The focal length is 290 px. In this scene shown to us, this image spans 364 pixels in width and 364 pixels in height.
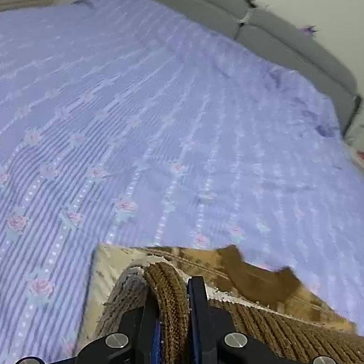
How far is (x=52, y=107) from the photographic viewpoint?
1.363ft

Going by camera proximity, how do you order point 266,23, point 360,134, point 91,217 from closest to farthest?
1. point 91,217
2. point 266,23
3. point 360,134

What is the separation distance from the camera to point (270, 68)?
4.327 feet

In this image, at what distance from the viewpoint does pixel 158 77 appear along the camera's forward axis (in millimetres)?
707

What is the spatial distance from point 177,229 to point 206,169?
0.155 meters

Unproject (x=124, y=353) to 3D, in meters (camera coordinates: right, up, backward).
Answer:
(-0.016, -0.046, -0.067)

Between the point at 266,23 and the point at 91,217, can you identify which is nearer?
the point at 91,217

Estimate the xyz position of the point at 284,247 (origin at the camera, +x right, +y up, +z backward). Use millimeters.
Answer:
(160, -100, -421)

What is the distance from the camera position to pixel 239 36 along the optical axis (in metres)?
1.491

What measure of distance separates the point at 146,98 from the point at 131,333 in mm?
553

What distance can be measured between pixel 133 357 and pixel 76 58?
67.4cm

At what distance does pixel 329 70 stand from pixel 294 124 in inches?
36.61

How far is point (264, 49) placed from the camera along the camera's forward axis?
1.497 metres

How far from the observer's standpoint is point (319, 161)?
843mm

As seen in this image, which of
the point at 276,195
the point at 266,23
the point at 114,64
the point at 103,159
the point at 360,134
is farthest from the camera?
the point at 360,134

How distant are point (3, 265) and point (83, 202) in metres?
0.117

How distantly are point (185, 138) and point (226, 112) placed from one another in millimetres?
259

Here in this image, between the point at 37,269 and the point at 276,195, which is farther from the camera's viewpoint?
the point at 276,195

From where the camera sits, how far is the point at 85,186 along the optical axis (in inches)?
12.93

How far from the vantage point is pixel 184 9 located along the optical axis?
142.9cm

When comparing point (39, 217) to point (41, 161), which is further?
point (41, 161)

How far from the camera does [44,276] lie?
230mm

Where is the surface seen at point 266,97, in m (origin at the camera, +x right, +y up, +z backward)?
(0.328, 0.334, -1.061)
